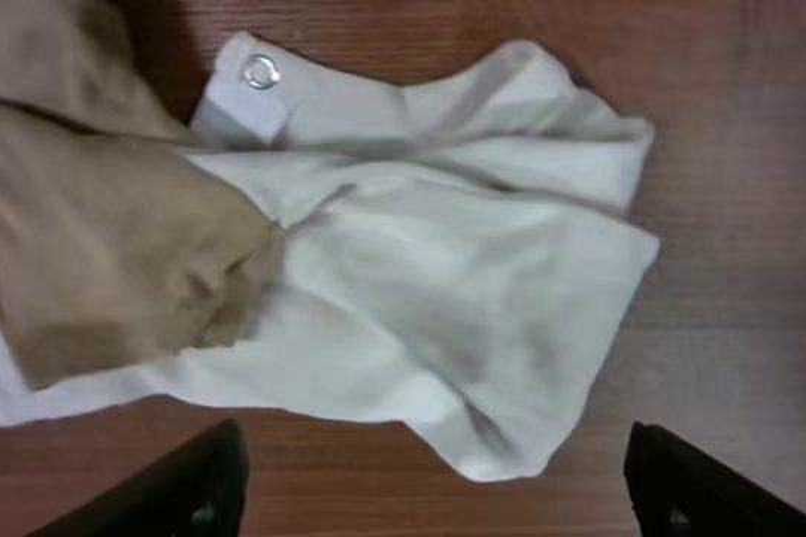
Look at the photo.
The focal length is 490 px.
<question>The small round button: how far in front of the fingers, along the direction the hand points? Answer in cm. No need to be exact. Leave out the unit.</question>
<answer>8</answer>
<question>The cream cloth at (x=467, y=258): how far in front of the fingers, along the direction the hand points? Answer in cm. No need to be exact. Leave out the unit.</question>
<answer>8</answer>
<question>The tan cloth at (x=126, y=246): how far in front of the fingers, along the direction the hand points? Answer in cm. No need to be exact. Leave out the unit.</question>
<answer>7</answer>
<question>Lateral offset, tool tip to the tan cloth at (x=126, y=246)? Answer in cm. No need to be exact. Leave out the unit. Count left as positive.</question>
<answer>+11</answer>
